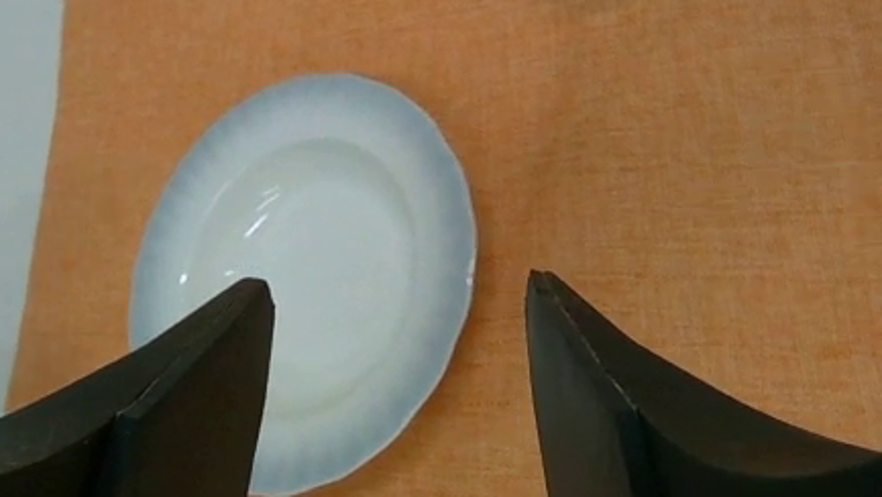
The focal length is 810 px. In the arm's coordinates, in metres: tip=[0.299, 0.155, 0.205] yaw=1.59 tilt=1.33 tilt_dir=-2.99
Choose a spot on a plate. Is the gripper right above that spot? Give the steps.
Plate: at (302, 275)
Where the gripper would land: (644, 408)
Error right in the image ≈ -0.148 m
Error up in the image ≈ 0.072 m
Image right, in the arm's axes = (cos(yaw), sin(yaw)) = (cos(1.59), sin(1.59)) = (-0.019, 1.000)
Image up, in the arm's axes = (-sin(yaw), cos(yaw)) = (-1.000, -0.019)
Move = error right · image right + error up · image up = -0.148 · (-0.019, 1.000) + 0.072 · (-1.000, -0.019) = (-0.069, -0.149) m
New position = tip + move = (0.299, 0.155) + (-0.069, -0.149) = (0.230, 0.006) m
Length of the move = √((-0.069)² + (-0.149)²) = 0.164 m
Lined up (within 0.02 m)? 0.164 ≥ 0.02, so no
